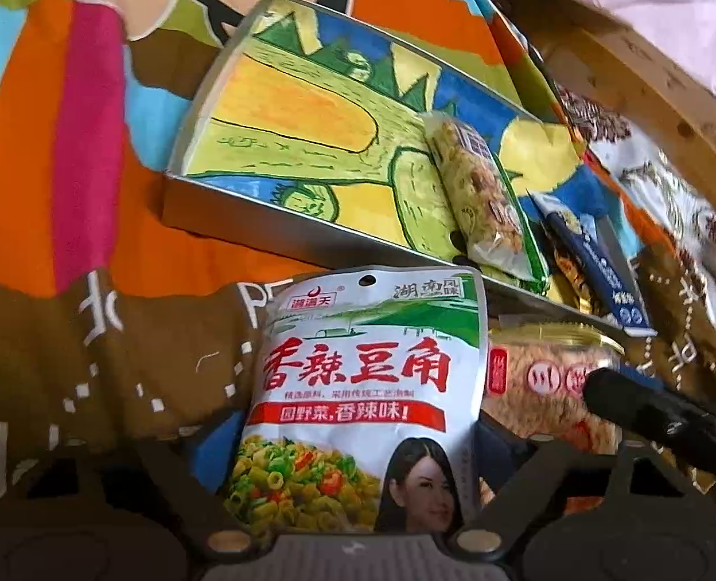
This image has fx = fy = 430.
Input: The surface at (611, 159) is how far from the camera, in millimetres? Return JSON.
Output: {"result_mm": 469}
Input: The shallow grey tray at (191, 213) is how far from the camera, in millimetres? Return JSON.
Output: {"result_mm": 173}
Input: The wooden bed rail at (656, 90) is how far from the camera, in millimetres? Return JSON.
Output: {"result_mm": 491}
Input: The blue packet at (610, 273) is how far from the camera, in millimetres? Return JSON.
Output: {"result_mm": 295}
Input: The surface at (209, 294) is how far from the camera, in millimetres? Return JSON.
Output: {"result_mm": 171}
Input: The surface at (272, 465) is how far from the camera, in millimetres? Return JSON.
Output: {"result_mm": 113}
